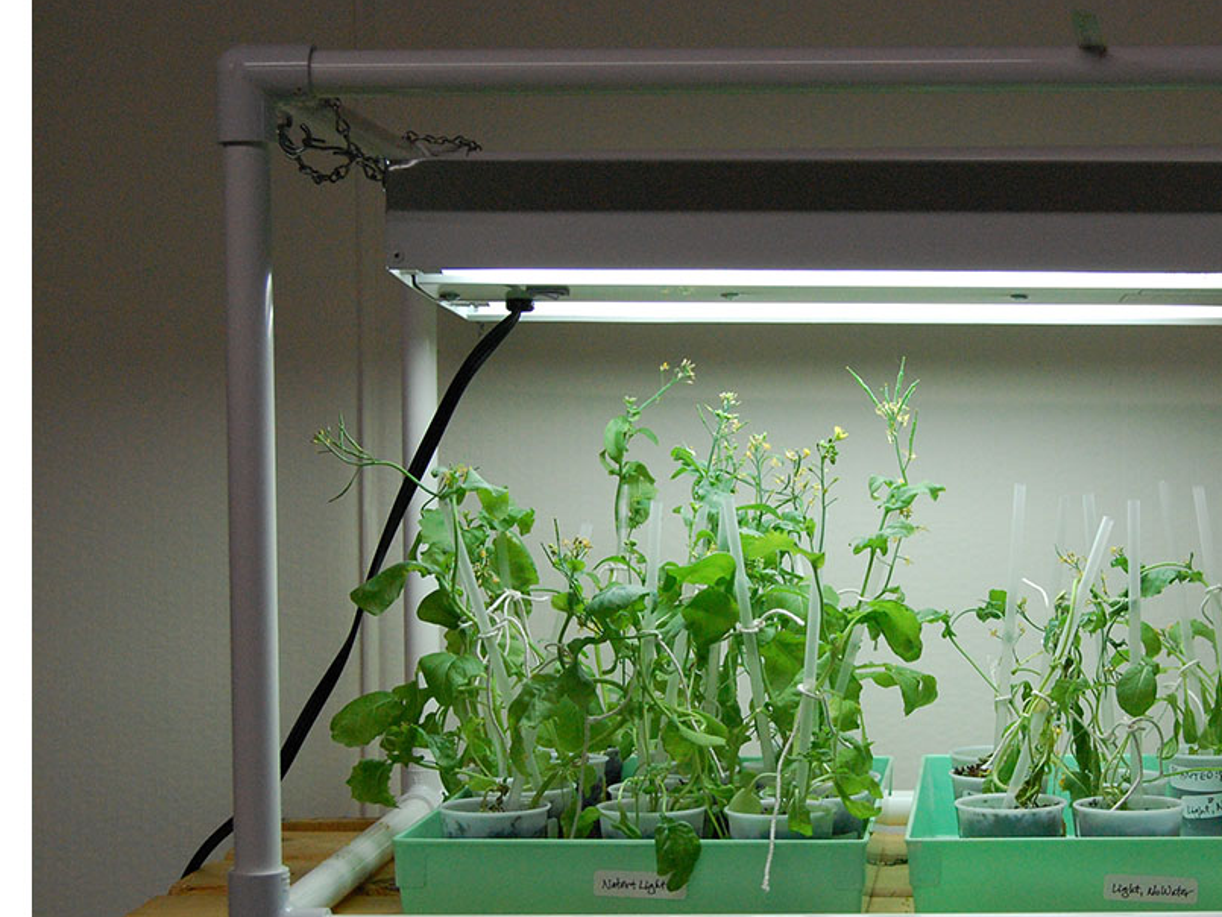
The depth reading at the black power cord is one hundred thirty centimetres.
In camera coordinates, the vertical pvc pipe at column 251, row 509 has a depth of one hundred four centimetres.
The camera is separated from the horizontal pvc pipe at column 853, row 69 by one hundred five centimetres.
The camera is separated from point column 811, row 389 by one hundred forty-six centimetres.
